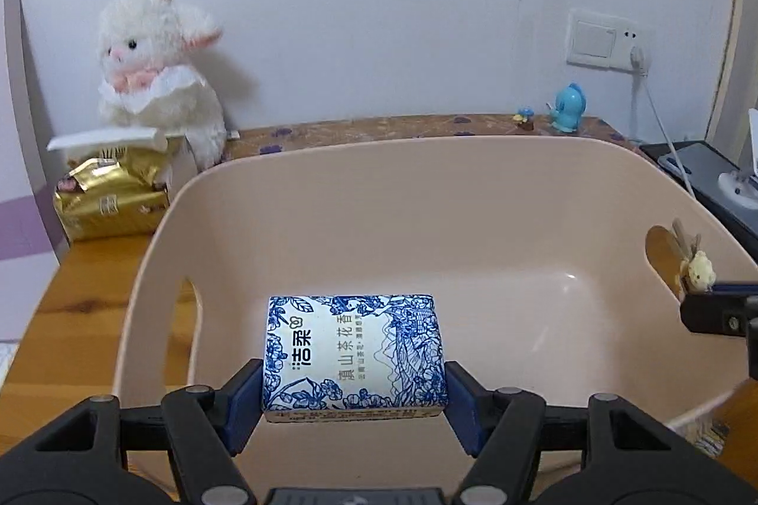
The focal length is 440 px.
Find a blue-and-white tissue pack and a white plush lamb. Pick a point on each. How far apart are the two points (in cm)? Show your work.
Blue-and-white tissue pack: at (354, 354), depth ~ 14.5 cm
White plush lamb: at (156, 73), depth ~ 41.7 cm
Gap in the image plane ~ 32.3 cm
Depth gap = 41.7 - 14.5 = 27.2 cm
Straight-line distance = sqrt(gap in the image plane**2 + depth gap**2) = sqrt(32.3**2 + 27.2**2) = 42.2 cm
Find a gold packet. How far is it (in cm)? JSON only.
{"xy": [109, 200], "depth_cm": 37.5}
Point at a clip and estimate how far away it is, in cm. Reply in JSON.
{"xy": [694, 262], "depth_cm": 15.7}
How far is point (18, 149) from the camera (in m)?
0.448
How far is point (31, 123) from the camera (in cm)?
47.0
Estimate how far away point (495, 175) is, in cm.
27.5
